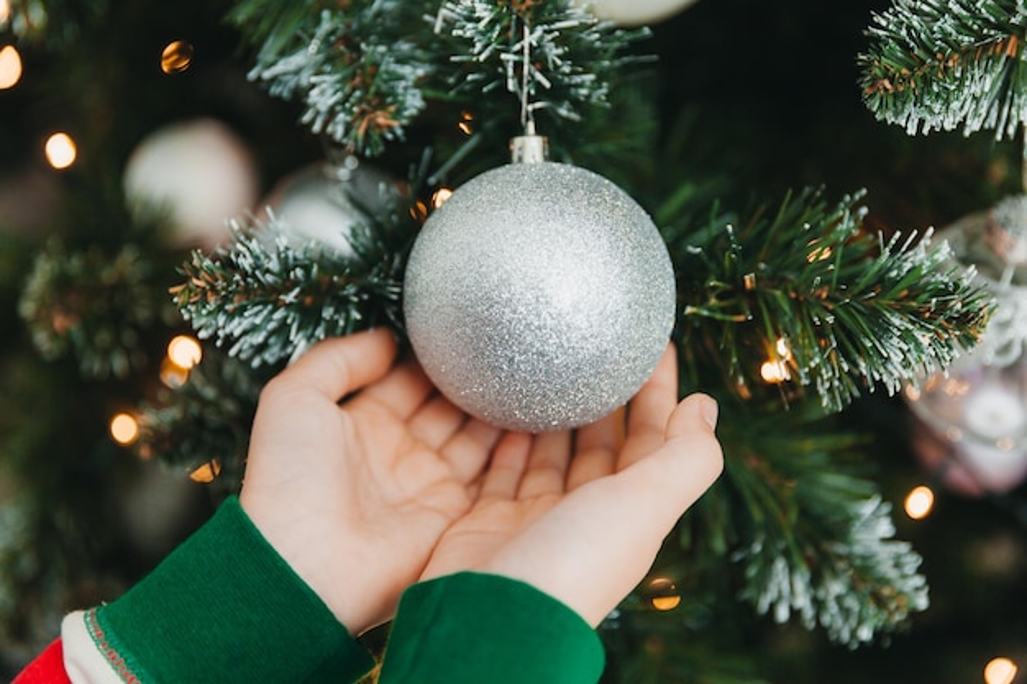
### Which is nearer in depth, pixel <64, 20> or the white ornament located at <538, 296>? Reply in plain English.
The white ornament located at <538, 296> sits closer.

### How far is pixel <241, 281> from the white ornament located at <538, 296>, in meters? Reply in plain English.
My estimate is 0.095 meters.

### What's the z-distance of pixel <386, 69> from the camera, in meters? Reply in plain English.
Looks like 0.418 meters.

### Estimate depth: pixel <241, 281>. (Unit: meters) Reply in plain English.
I'd estimate 0.414 meters.

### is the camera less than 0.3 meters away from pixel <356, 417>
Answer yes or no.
no

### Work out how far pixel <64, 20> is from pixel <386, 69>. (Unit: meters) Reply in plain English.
About 0.146 meters.

